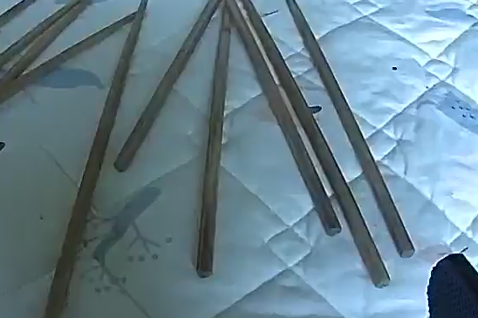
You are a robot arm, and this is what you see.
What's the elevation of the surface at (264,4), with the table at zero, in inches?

~0.0 in

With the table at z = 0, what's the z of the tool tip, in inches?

~4.2 in

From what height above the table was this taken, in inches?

~8.9 in

